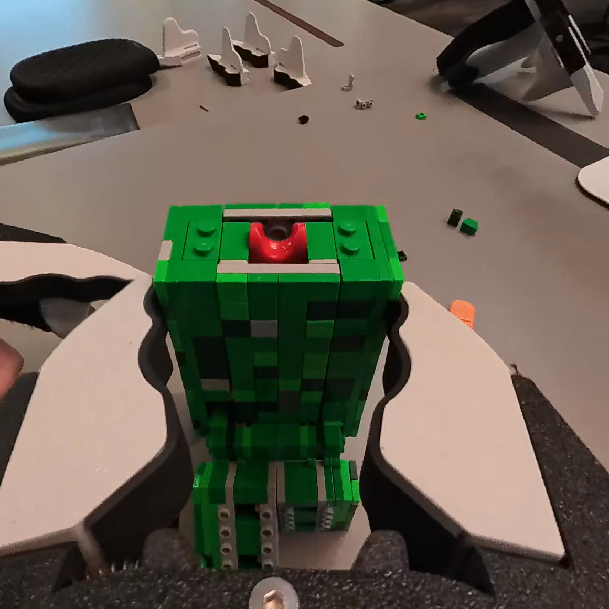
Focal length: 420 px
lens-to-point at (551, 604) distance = 55 millimetres
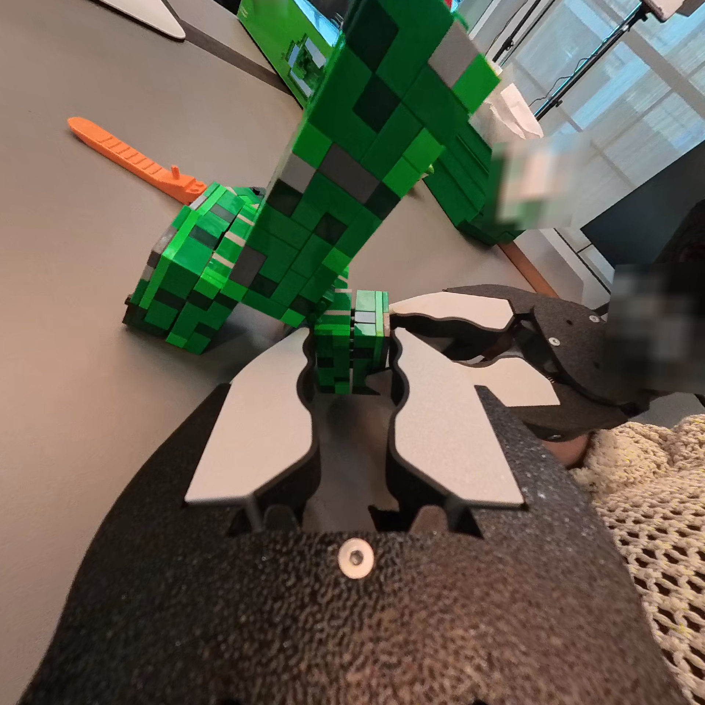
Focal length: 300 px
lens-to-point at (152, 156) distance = 197 millimetres
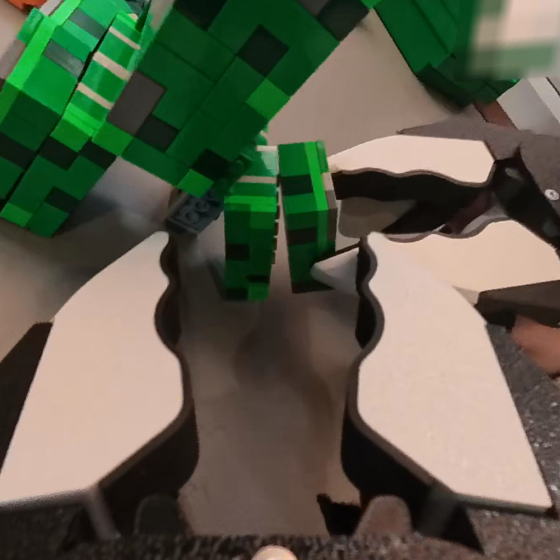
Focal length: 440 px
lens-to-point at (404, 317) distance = 94 millimetres
